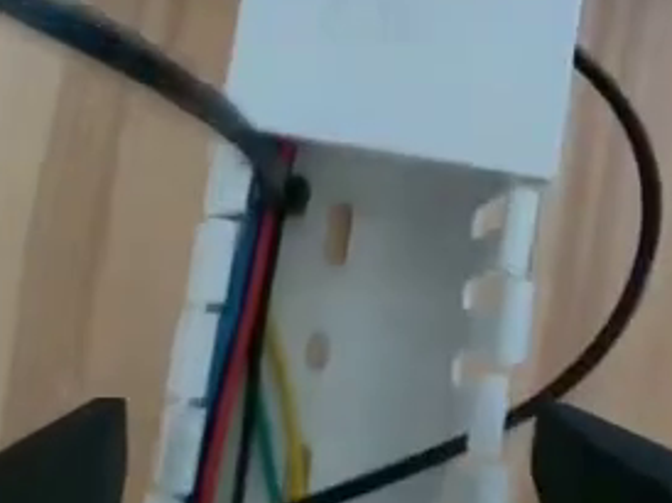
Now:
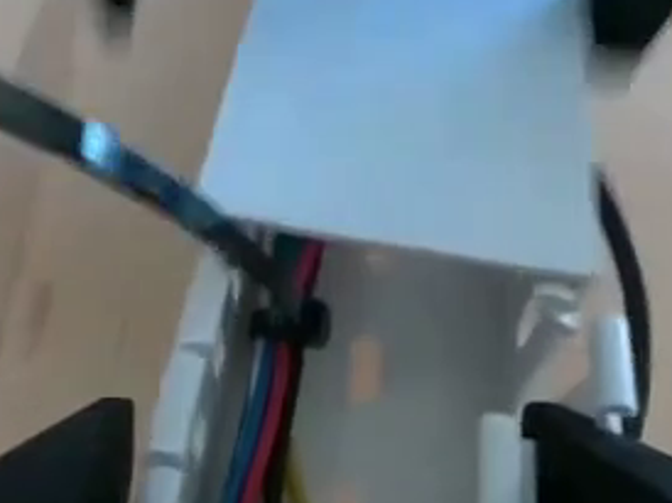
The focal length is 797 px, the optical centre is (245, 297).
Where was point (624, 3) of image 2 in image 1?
moved
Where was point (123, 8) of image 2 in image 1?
moved
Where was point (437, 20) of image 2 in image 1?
out of view
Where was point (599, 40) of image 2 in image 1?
moved
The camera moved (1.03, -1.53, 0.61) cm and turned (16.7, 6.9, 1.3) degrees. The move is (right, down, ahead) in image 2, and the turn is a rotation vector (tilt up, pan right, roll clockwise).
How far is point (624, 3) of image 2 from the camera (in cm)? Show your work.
Match in image 1: it moved, so can't triangulate
Estimated depth: about 12.2 cm
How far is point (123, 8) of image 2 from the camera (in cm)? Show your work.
Match in image 1: it moved, so can't triangulate
Estimated depth: about 12.6 cm
